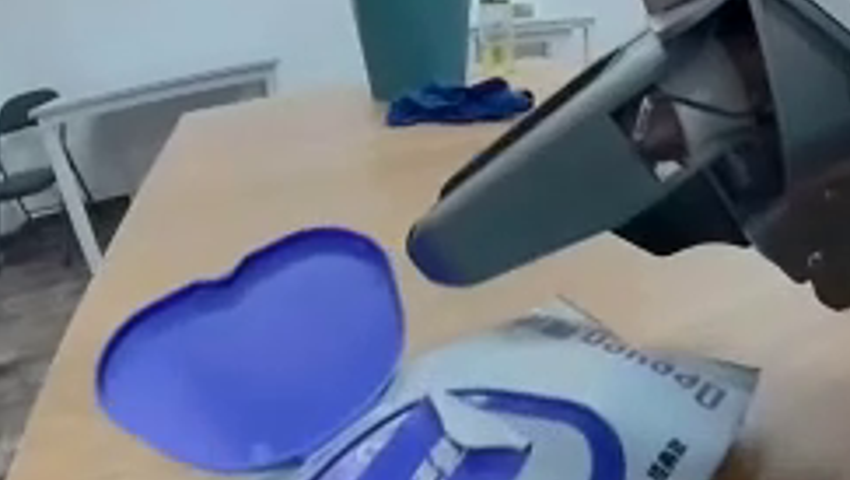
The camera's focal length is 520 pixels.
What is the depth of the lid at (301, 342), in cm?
16.2
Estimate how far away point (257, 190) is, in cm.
47.0
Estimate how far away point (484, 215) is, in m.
0.156
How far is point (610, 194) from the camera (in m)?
0.142
